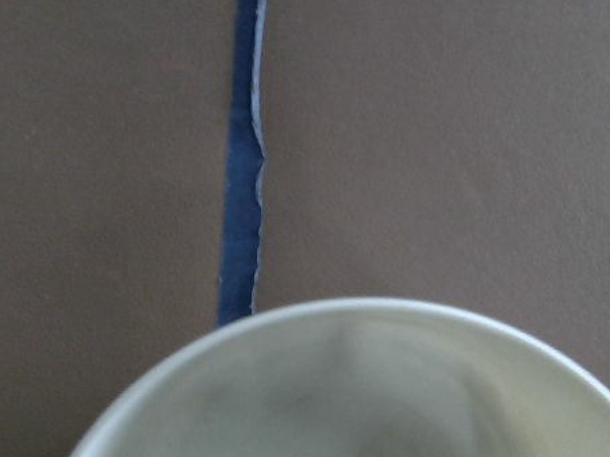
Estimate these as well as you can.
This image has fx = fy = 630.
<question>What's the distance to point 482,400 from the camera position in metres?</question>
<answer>0.158 m</answer>
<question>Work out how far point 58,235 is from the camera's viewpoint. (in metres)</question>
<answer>0.162 m</answer>
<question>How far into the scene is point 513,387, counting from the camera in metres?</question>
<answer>0.159 m</answer>
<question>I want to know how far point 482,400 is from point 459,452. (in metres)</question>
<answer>0.015 m</answer>
